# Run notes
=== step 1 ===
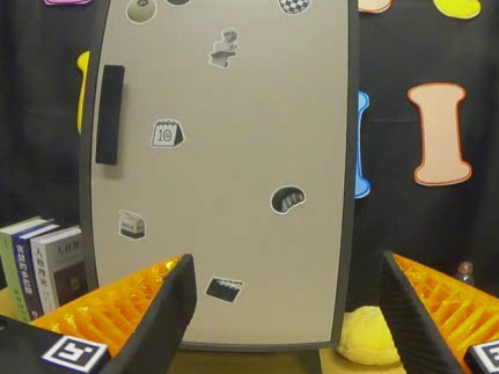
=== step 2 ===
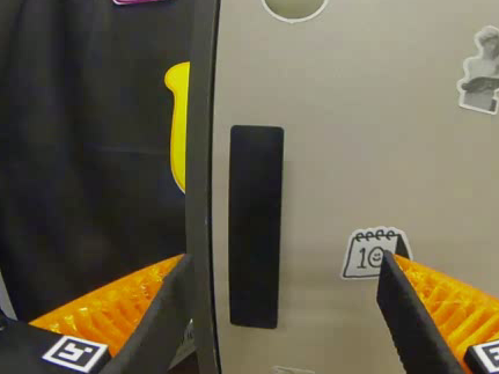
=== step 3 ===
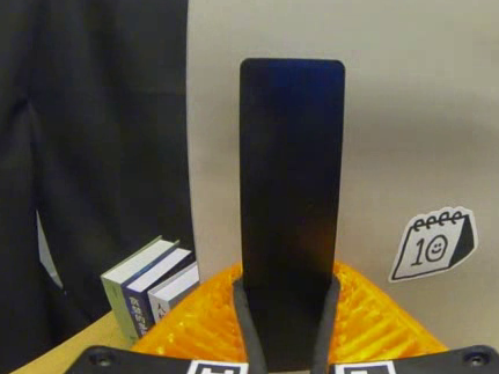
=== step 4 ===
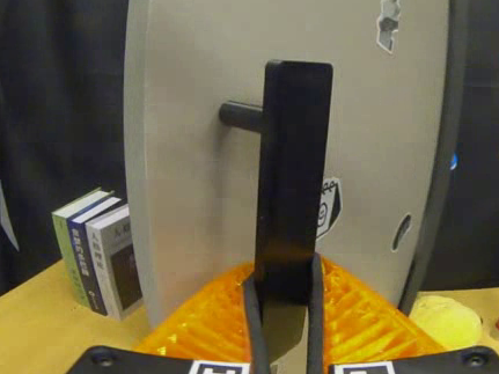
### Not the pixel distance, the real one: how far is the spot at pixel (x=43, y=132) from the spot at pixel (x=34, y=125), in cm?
3.2

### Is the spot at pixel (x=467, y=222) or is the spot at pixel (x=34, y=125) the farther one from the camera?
spot at pixel (x=34, y=125)

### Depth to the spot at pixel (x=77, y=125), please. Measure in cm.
66.0

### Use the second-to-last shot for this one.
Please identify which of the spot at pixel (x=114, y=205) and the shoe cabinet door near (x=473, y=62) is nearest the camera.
shoe cabinet door near (x=473, y=62)

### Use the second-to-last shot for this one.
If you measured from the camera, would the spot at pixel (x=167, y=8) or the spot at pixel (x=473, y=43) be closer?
spot at pixel (x=473, y=43)

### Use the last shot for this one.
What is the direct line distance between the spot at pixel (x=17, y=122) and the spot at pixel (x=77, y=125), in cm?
18.8

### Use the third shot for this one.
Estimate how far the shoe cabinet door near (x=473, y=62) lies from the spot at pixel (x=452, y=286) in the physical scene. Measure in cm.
13.2

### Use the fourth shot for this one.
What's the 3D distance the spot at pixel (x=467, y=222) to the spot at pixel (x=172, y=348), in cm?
48.5

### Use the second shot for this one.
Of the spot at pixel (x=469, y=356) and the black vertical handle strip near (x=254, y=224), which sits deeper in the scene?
black vertical handle strip near (x=254, y=224)

